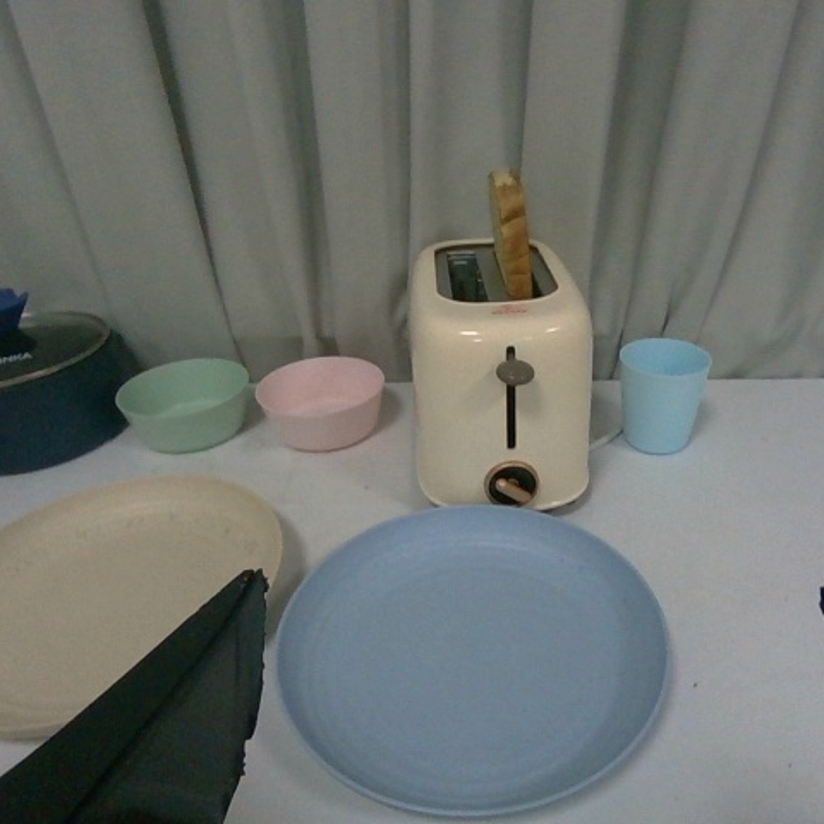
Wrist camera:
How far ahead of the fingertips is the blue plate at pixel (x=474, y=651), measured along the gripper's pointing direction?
21.1 centimetres.
